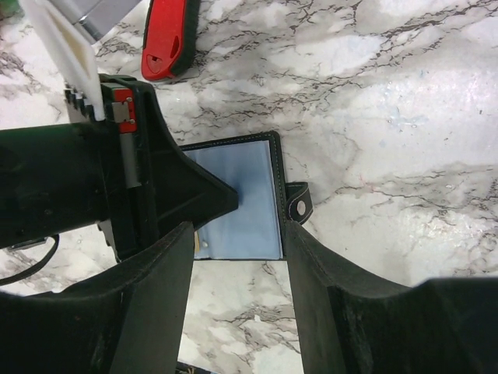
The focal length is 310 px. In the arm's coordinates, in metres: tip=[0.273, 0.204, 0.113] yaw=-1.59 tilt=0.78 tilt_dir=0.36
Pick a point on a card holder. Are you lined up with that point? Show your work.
Card holder: pixel (292, 198)
Going straight down, the gripper lands at: (283, 196)
Gap right in the picture ≈ 0.012 m
Gap up in the picture ≈ 0.003 m
Picture right, in the arm's axes = (cos(yaw), sin(yaw)) = (cos(-1.59), sin(-1.59)) = (-0.019, -1.000)
Picture up, in the arm's axes = (-sin(yaw), cos(yaw)) = (1.000, -0.019)
Move = gap right × picture right + gap up × picture up = 0.012 × (-0.019, -1.000) + 0.003 × (1.000, -0.019) = (0.003, -0.012) m
Target = tip + move = (0.273, 0.204) + (0.003, -0.012) = (0.276, 0.192) m
Length of the move = √(0.003² + (-0.012)²) = 0.012 m
Lined up (within 0.02 m)? 0.012 < 0.02, so yes
